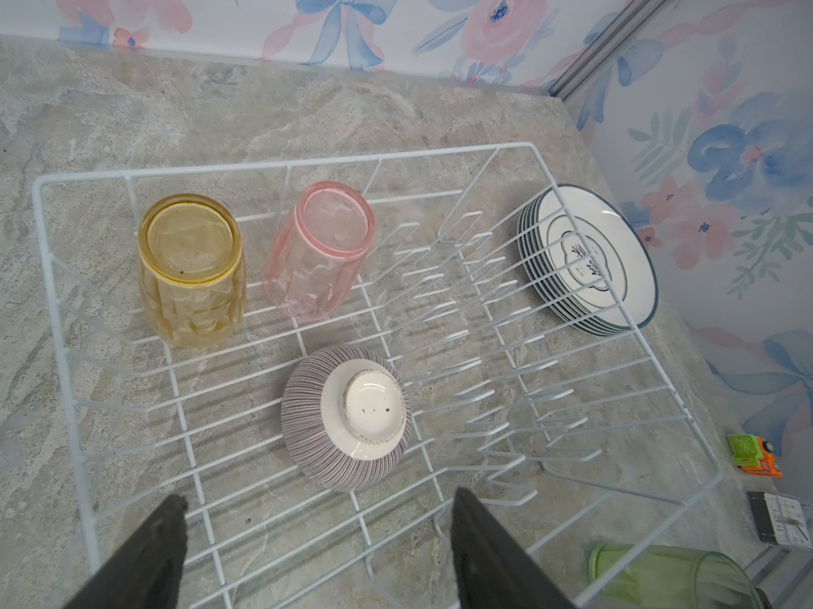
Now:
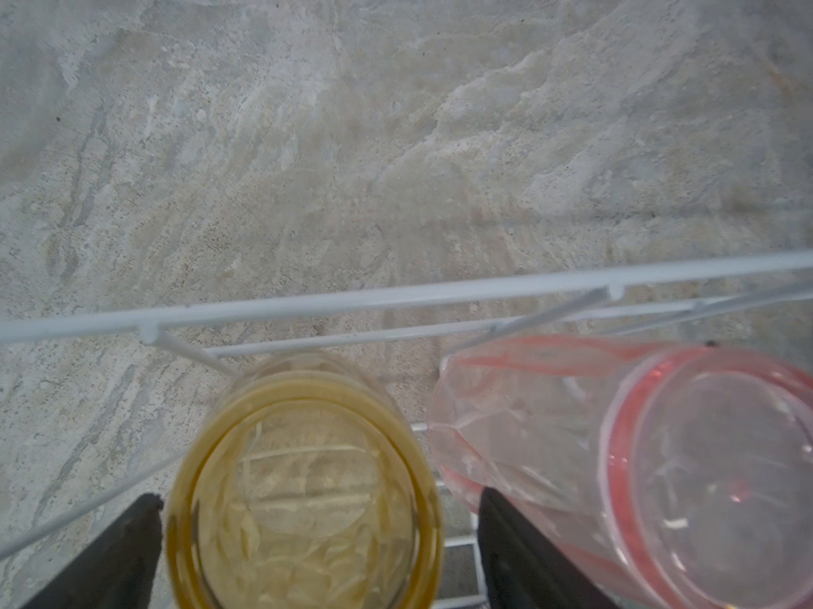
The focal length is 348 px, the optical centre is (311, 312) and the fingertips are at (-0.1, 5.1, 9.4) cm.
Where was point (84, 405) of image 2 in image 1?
[43, 313]
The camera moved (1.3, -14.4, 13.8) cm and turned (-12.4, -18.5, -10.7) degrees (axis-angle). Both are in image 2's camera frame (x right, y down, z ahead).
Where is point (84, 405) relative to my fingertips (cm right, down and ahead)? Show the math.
In image 1: (43, 313)
Lens distortion: small
With the camera's turn undone = (43, 313) rotated by (12.4, 18.5, 10.7) degrees = (195, 208)
Disparity in y = 208 − 405 = -197 px
Pixels from centre = 208 − 312 = -104 px
Depth = (focal length × move down − pixels from centre × move ahead) ÷ disparity = (348 × (-14.4) − (-104) × 13.8) ÷ (-197) = (-5011.2 − (-1435.2)) ÷ (-197) = -3576 ÷ (-197) = 18.2 cm
Right of the camera ≈ -11.9 cm
Down from the camera ≈ 4.5 cm
From the fingertips = (right, down, depth) − fingertips = (-11.9, 4.5, 18.2) − (-0.1, 5.1, 9.4) = (-11.8, -0.6, 8.8) cm
Would closing now pinch that exact spot? no
